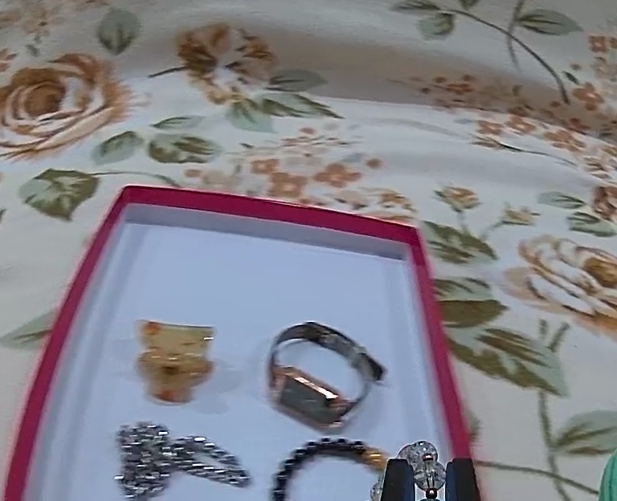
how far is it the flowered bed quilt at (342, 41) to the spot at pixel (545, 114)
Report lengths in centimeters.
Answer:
25.0
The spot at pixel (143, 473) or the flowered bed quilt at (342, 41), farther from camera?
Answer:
flowered bed quilt at (342, 41)
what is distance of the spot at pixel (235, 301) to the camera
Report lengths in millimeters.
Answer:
302
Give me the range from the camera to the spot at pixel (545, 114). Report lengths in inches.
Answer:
20.6
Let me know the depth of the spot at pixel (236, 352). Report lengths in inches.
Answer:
10.8
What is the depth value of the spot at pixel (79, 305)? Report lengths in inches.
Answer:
10.3
